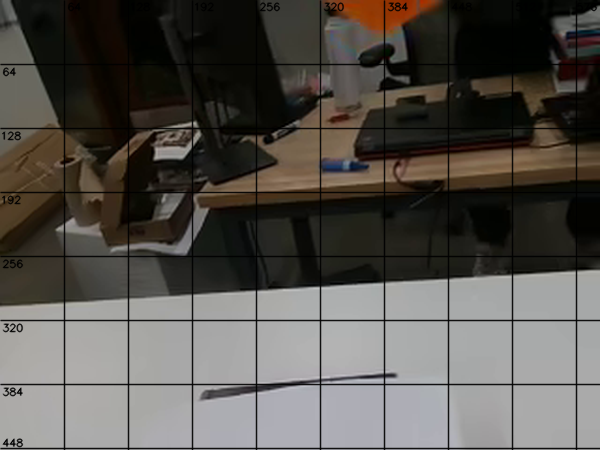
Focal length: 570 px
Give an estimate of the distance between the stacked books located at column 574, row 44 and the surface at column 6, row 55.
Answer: 3.56 metres
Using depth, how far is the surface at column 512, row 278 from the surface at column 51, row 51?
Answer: 3.83 metres
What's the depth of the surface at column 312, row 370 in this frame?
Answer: 0.57 metres
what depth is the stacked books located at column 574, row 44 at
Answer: 1.32 metres
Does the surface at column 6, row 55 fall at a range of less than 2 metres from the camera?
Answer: Nope
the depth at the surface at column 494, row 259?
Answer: 2.01 metres
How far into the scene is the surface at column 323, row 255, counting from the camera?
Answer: 2.35 metres
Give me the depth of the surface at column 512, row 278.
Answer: 0.63 metres
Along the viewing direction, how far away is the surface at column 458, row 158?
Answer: 1.18 metres
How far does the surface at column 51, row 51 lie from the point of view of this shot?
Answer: 3.75 metres
